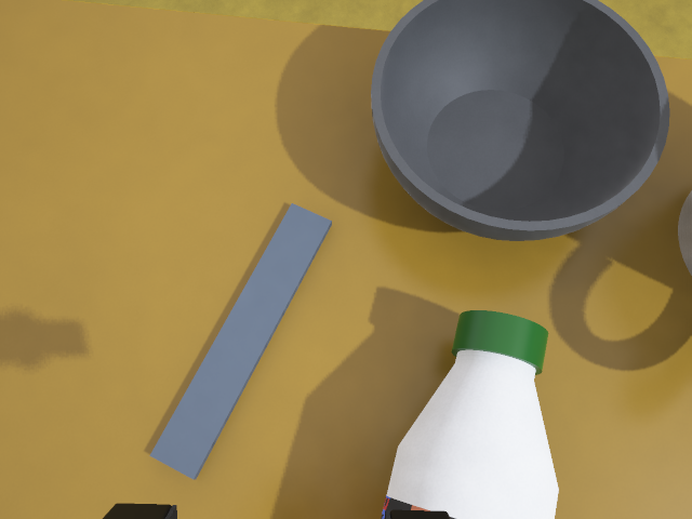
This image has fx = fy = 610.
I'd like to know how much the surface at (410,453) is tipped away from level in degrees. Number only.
61
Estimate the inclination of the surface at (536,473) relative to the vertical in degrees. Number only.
50
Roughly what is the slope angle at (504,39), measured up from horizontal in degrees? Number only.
56
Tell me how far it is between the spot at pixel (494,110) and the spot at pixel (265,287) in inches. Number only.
4.8
